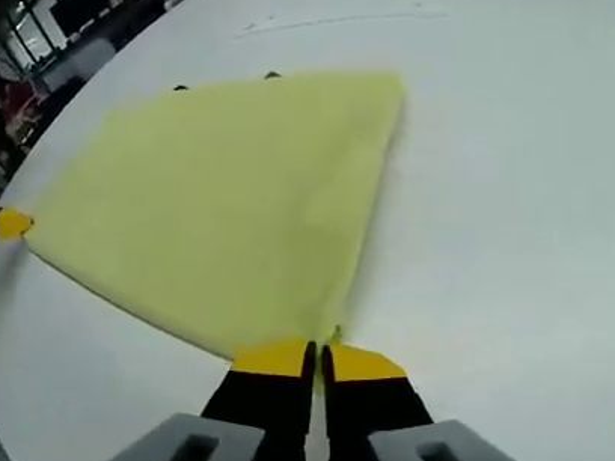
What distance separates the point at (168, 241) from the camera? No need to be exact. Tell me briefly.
The point at (168, 241) lies at roughly 18 cm from the camera.
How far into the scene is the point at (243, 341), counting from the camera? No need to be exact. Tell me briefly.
The depth of the point at (243, 341) is 14 cm.
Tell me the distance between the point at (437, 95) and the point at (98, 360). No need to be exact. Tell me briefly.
distance from the point at (437, 95) to the point at (98, 360) is roughly 29 cm
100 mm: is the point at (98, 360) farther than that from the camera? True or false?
true
